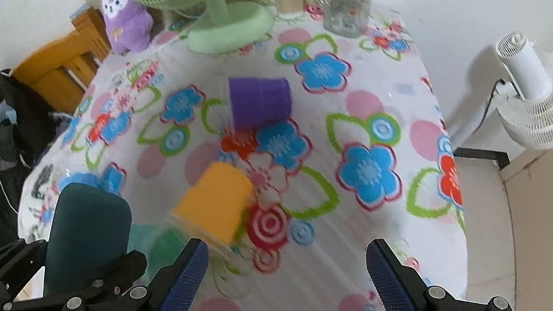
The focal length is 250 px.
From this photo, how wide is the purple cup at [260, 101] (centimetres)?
7.1 cm
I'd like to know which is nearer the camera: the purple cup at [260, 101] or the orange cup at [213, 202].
the orange cup
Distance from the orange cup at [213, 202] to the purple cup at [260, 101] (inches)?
4.9 in
